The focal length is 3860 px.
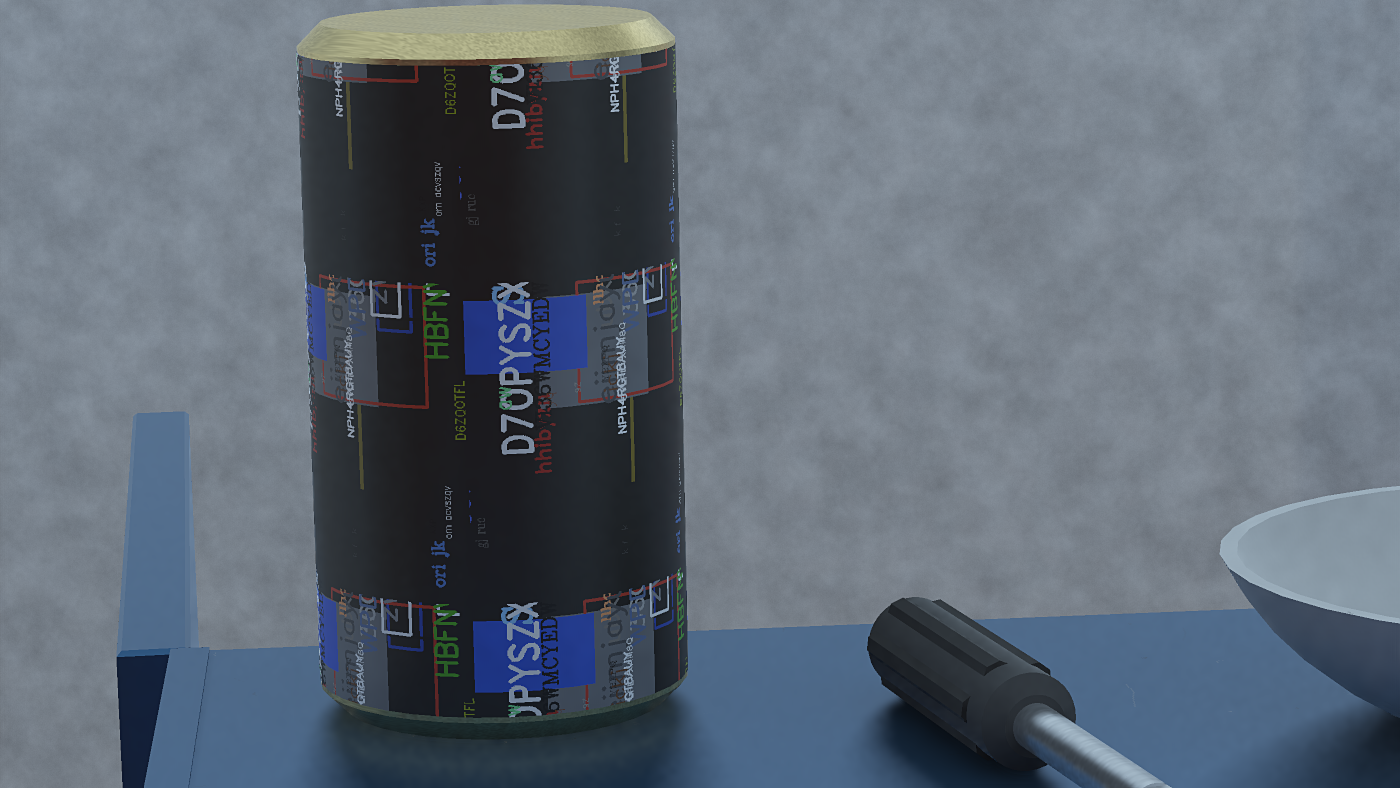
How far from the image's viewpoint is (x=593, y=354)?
2.154 ft

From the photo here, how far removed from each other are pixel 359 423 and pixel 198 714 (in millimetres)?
65

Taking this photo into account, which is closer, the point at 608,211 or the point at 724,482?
the point at 608,211

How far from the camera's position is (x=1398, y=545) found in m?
0.715

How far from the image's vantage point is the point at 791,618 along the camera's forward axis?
14.205 feet

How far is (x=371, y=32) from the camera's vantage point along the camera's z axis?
651mm

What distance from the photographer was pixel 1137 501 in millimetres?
4233

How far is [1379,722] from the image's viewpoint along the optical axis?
0.667 m

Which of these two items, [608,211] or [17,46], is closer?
[608,211]

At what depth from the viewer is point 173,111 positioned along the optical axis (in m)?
4.355

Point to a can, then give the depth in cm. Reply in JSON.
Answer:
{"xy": [495, 366], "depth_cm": 65.1}

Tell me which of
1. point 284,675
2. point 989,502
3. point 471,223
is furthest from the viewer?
point 989,502

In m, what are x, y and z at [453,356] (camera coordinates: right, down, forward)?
(-0.042, -0.006, 0.651)

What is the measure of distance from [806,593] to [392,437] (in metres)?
3.674

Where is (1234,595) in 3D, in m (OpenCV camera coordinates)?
(0.586, 0.221, 4.232)

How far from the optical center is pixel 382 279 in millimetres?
653

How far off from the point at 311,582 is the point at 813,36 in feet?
2.821

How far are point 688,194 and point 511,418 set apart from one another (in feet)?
11.867
